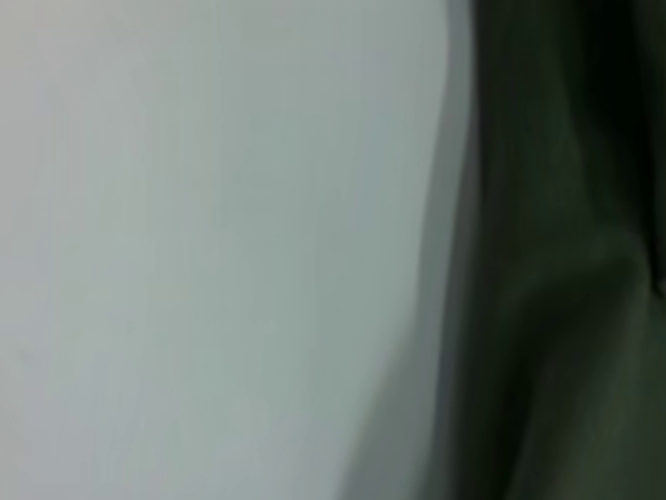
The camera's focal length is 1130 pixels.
Depth reading at the spot at pixel column 229, row 422?
approximately 19.6 cm
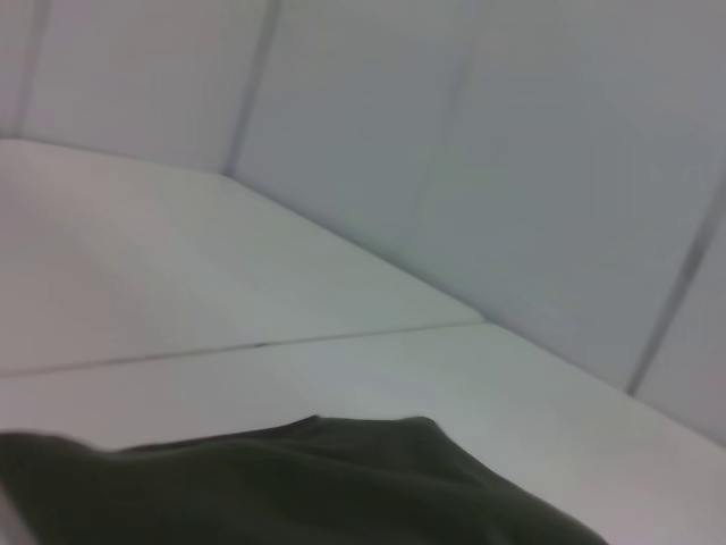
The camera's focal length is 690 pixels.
Depth reading at the spot at pixel column 427, row 84?
approximately 98.7 cm
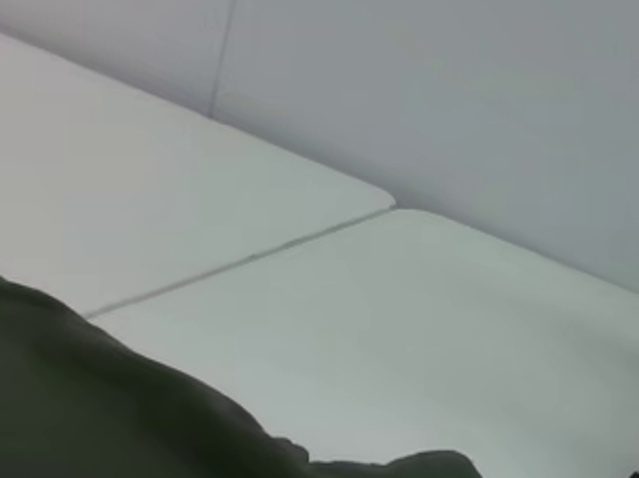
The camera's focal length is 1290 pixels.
Depth reading at the spot at pixel column 149, row 208?
approximately 75.3 cm
